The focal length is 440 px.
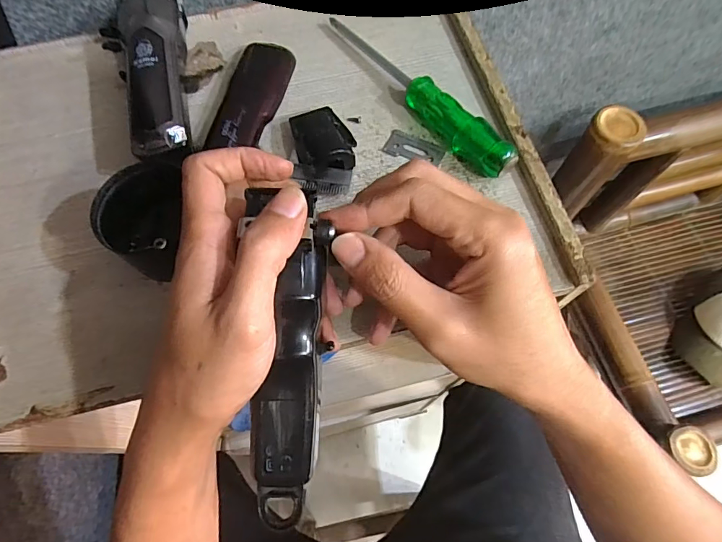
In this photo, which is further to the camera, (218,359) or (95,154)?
(95,154)

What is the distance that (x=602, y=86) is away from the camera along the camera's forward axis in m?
0.63

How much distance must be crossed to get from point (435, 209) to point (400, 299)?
0.04 m

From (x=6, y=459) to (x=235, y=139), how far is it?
0.41m

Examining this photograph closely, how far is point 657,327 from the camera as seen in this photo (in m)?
0.84

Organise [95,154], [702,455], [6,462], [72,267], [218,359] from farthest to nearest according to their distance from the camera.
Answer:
1. [702,455]
2. [6,462]
3. [95,154]
4. [72,267]
5. [218,359]

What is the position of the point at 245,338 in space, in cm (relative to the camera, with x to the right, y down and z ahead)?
(-5.0, 2.9, 18.9)

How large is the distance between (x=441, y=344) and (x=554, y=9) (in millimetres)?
469

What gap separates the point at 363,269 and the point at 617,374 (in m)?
0.68

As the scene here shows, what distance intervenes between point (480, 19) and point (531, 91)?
0.16 meters

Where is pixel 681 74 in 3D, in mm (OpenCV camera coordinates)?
(464, -284, 642)

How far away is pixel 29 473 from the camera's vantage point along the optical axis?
45.8 cm

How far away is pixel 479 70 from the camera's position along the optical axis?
0.33 meters

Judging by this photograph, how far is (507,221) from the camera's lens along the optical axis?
19.6 cm

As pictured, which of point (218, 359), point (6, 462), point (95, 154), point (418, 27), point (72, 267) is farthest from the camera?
point (6, 462)

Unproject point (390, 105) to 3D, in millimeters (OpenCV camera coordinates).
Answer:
(22, -124, 330)

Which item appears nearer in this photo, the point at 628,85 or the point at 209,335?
the point at 209,335

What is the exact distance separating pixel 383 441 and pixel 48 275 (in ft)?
3.02

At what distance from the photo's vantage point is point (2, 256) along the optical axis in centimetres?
28.9

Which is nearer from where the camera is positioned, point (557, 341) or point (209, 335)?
point (209, 335)

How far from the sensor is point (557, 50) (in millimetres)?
550

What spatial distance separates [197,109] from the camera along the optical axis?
1.081 ft

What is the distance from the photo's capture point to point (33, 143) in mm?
321
